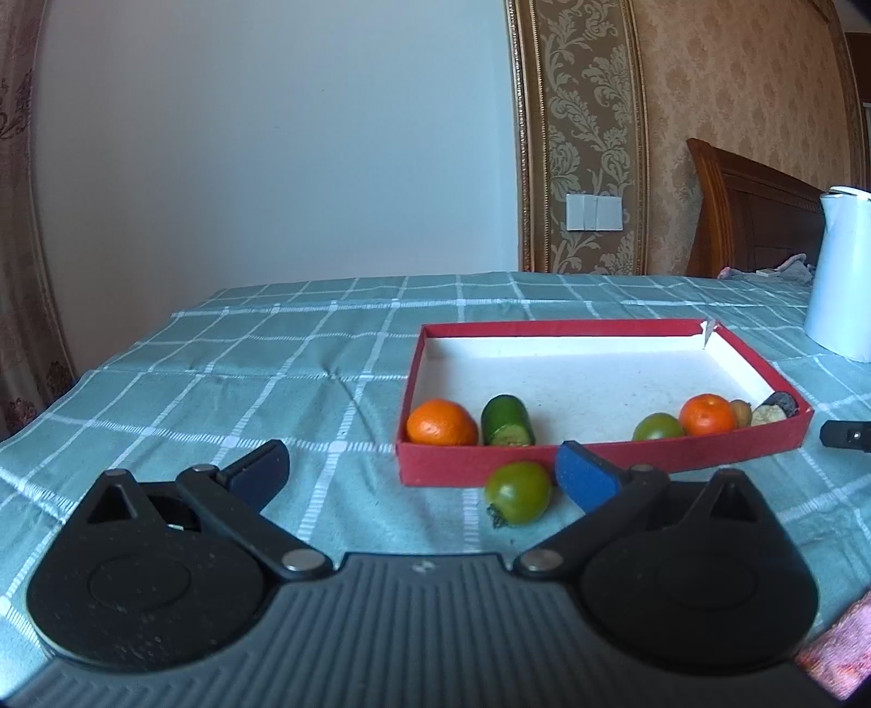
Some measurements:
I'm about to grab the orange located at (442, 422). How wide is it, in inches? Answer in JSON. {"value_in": 1.1}
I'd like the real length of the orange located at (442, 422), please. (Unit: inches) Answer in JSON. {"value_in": 1.6}
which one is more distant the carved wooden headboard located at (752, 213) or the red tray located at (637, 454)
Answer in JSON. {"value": "carved wooden headboard"}
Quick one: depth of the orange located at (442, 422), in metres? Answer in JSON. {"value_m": 0.226}
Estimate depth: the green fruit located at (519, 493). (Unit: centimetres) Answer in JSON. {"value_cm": 18.9}
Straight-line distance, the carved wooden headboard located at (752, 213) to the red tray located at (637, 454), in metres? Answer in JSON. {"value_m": 1.330}
